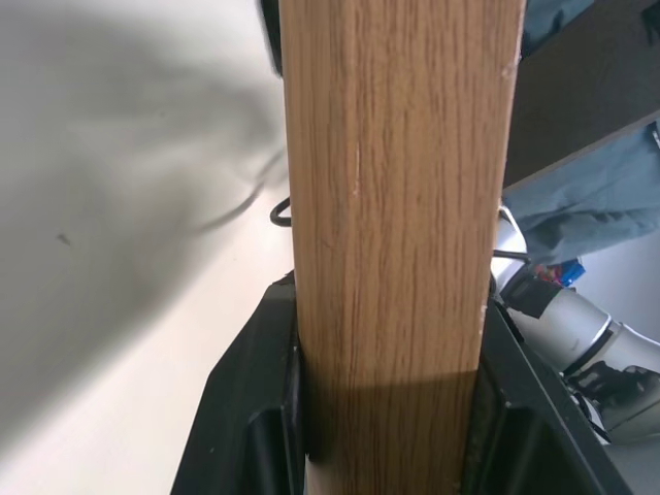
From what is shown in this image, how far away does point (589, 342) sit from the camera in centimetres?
28.7

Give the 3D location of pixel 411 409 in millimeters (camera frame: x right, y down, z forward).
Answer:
(13, 25, 64)

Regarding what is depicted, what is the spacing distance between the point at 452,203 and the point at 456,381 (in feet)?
0.09

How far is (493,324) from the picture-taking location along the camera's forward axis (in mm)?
72

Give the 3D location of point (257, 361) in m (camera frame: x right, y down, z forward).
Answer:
(-0.011, 0.017, 0.063)

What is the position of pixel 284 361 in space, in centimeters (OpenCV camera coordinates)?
(-0.7, 1.7, 6.3)

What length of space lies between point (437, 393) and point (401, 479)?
0.02m

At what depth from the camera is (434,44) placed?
0.05 m

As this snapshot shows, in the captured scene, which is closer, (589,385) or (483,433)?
(483,433)

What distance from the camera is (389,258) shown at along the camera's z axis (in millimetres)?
58

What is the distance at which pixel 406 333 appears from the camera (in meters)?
0.06

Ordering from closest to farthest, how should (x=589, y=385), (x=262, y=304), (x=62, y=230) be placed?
(x=262, y=304)
(x=62, y=230)
(x=589, y=385)

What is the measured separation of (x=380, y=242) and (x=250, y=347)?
2.8 cm

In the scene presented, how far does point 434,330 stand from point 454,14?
0.142ft

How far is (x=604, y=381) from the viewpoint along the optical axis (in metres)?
0.28

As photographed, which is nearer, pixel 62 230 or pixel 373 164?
pixel 373 164

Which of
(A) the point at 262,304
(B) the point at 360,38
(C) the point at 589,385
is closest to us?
(B) the point at 360,38

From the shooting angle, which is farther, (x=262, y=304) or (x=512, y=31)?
(x=262, y=304)

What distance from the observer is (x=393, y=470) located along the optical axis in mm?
67

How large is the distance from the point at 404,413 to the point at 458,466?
1.5cm

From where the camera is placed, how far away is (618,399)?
274 mm

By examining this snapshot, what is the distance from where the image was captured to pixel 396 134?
0.178ft
